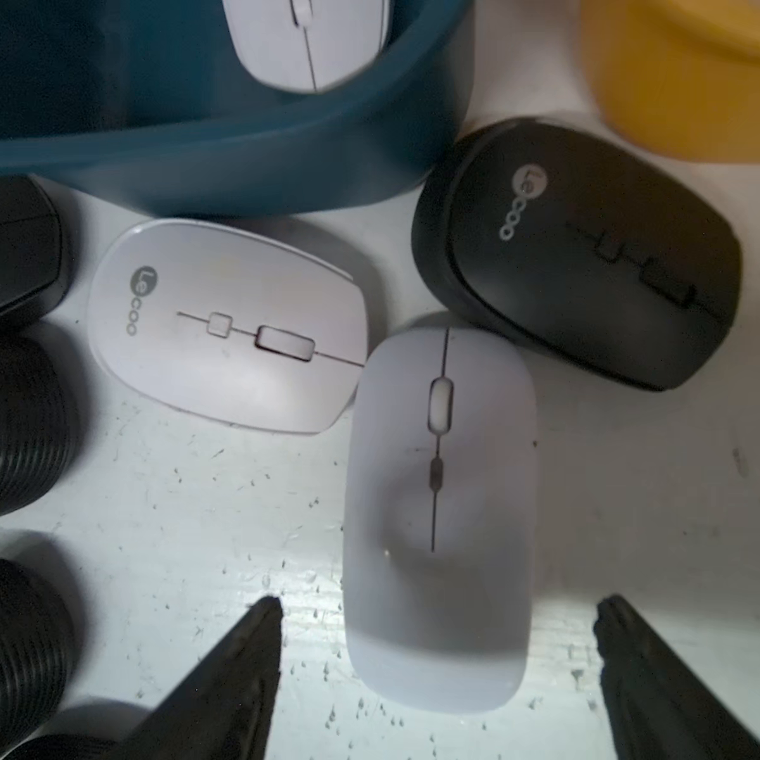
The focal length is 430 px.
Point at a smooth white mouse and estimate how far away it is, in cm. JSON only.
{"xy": [441, 468], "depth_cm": 12.1}
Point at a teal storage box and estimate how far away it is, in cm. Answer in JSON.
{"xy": [108, 96], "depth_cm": 16.1}
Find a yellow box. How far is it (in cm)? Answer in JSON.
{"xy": [720, 80], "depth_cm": 9.3}
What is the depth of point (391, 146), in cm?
11.3
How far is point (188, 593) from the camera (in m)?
0.16
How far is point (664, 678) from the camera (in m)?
0.07
